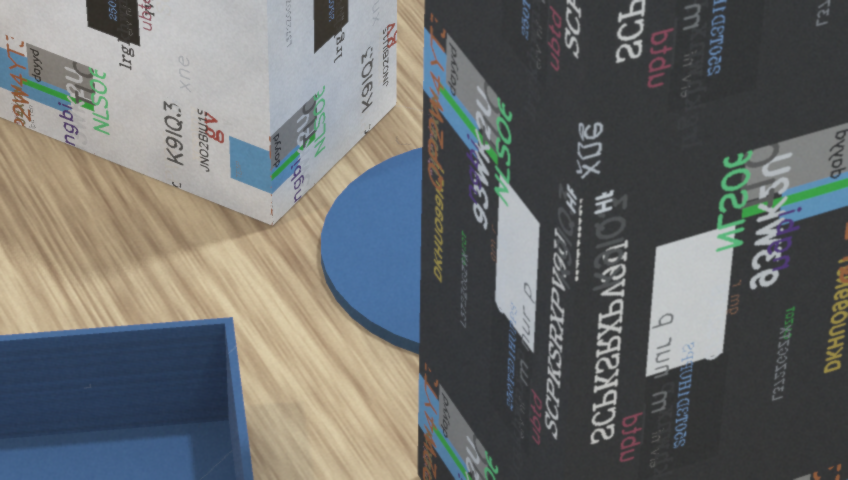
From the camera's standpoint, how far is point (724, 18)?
58.4cm

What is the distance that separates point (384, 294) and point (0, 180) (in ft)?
0.390

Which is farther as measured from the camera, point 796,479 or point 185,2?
point 185,2

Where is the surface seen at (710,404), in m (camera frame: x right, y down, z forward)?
(0.063, 0.036, 0.653)

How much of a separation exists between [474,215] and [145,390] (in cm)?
12.4

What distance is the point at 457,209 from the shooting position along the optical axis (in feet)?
2.175

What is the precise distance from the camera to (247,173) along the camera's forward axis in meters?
0.806

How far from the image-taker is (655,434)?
2.134 ft

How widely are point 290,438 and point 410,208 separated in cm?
9.2

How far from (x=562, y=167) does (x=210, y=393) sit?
0.563ft

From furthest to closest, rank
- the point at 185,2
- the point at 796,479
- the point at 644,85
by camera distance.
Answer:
the point at 185,2
the point at 796,479
the point at 644,85

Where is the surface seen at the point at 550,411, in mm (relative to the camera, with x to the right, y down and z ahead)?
(27, 37, 643)

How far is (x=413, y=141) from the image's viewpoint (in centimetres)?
84.3

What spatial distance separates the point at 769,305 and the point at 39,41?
26.3cm

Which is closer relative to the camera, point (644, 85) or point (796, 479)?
point (644, 85)

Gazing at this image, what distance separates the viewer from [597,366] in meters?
0.629

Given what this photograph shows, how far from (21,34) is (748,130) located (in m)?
0.282

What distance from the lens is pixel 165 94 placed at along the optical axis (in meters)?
0.805

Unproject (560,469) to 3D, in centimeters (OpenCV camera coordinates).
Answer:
(3.0, 5.0, 64.7)

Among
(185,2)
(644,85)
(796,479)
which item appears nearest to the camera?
(644,85)

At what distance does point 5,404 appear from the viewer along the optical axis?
28.97 inches

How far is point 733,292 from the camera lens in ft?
2.079

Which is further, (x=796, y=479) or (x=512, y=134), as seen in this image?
(x=796, y=479)
